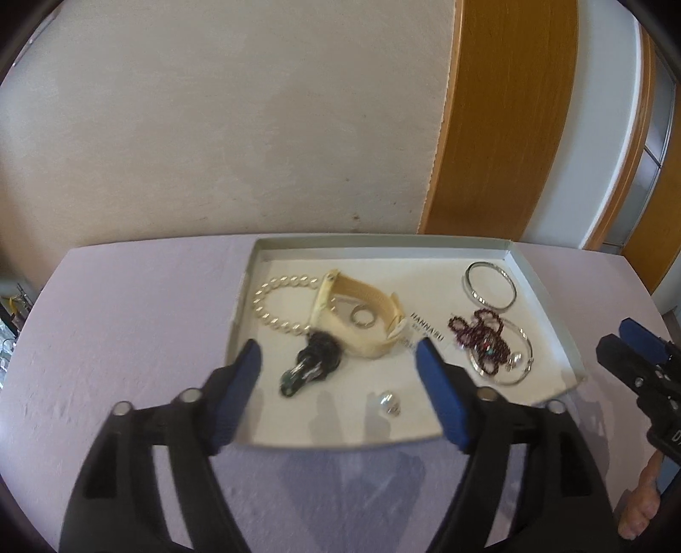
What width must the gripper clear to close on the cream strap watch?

Roughly 0.065 m.

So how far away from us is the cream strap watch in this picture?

Roughly 0.200 m.

